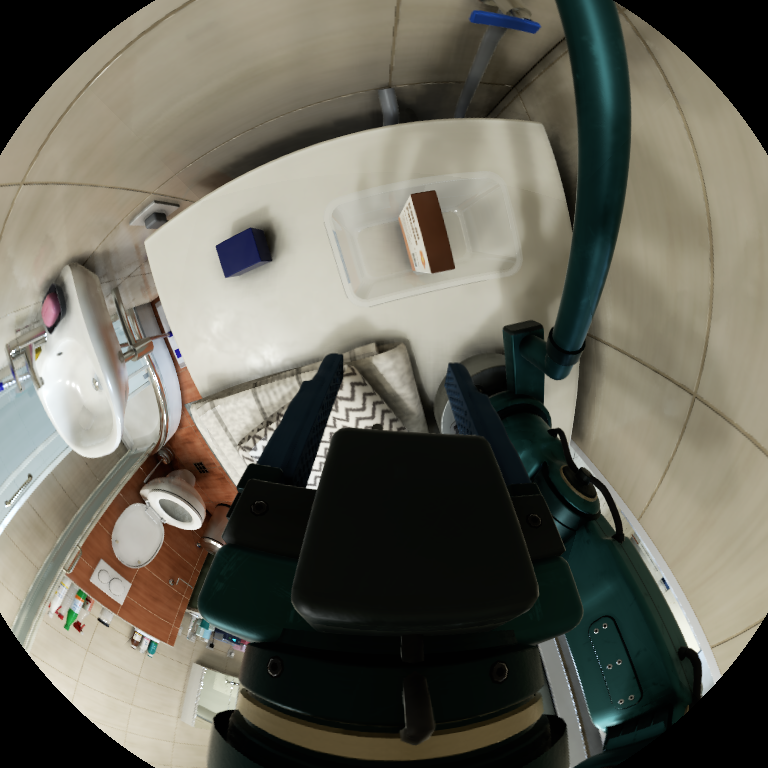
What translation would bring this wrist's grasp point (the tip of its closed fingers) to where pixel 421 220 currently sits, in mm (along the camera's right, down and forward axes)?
(21, -112, 4)

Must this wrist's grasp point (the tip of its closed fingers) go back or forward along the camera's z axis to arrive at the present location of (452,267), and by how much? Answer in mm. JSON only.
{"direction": "forward", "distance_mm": 20}

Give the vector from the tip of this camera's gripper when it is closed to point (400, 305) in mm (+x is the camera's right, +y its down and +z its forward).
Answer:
(13, -85, 143)

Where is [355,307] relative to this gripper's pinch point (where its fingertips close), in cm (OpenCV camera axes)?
(-4.1, -8.2, 14.3)

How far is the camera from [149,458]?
1.334m

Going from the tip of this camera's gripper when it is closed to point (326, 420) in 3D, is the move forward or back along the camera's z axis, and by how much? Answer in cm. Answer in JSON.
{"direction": "back", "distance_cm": 4.4}

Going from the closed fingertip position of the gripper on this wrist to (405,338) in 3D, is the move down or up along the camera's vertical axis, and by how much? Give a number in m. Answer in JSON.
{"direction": "up", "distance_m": 0.047}

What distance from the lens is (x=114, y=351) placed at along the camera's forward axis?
1.278 ft

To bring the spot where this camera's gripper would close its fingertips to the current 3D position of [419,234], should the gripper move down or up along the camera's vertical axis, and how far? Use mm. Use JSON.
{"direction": "up", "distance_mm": 106}

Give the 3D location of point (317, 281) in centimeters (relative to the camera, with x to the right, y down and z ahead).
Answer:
(-7.8, -12.1, 29.5)

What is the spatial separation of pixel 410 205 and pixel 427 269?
54 millimetres

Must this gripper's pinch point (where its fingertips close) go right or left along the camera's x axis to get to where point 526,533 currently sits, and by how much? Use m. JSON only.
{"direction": "right", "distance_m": 0.027}

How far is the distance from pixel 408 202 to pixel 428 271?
2.37 inches

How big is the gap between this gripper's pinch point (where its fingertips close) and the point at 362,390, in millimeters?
123

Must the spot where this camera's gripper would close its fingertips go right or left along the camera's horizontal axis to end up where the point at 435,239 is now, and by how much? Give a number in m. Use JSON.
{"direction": "right", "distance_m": 0.031}

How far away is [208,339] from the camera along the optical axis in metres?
0.317

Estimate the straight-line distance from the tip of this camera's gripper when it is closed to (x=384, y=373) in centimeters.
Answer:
14.2

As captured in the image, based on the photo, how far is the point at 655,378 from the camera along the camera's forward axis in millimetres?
214

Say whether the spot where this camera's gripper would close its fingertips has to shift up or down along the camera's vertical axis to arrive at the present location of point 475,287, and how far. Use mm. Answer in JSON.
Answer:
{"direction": "up", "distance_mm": 109}

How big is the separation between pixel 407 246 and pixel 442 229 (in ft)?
0.322
